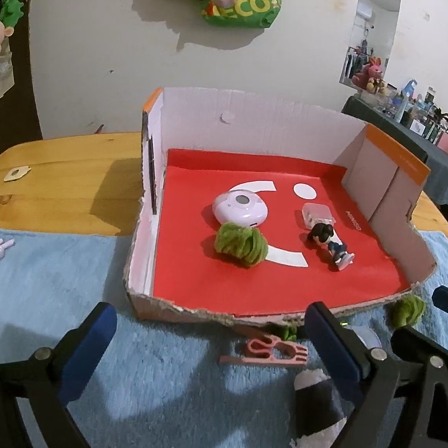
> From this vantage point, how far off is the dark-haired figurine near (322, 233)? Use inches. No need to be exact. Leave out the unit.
8
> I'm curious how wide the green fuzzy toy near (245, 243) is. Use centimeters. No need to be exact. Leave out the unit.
3
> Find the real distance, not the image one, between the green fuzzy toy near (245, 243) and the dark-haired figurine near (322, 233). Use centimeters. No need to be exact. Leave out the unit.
9
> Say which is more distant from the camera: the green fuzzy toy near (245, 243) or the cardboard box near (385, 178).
cardboard box
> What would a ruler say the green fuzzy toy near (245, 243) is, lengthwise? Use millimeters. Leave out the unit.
44
